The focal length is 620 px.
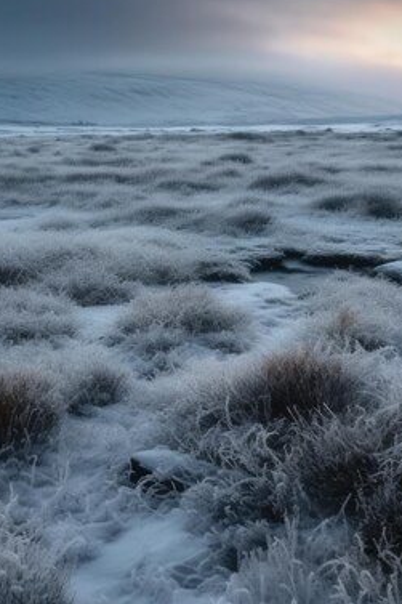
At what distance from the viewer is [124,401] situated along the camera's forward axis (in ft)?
14.9

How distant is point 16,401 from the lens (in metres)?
3.87

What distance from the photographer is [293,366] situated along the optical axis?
13.2 ft

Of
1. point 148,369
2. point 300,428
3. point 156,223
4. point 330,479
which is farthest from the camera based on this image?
point 156,223

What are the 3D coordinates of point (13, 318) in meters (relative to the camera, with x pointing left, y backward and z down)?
(1.85, -6.37, 0.17)

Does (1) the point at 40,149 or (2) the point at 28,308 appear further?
(1) the point at 40,149

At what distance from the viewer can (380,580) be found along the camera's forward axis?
83.5 inches

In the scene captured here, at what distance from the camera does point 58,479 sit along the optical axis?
3.41 m

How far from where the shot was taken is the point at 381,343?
577cm

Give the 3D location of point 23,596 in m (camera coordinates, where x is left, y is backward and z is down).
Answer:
(0.63, -2.17, 1.04)

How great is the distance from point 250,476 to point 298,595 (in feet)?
3.18

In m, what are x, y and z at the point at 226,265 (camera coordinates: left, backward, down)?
(-0.40, -9.70, -0.55)

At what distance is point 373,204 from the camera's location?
14890 mm

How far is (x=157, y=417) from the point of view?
13.3ft

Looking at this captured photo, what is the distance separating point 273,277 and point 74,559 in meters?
7.29

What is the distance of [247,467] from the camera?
3.19m

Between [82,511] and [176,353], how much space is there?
8.56 feet

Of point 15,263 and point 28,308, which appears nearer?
point 28,308

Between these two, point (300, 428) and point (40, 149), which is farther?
point (40, 149)

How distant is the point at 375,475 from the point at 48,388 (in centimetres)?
233

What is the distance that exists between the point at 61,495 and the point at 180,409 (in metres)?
1.03

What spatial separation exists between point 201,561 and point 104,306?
17.4 feet

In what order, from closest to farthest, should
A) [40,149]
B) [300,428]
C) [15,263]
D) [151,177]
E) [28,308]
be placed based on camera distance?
[300,428], [28,308], [15,263], [151,177], [40,149]
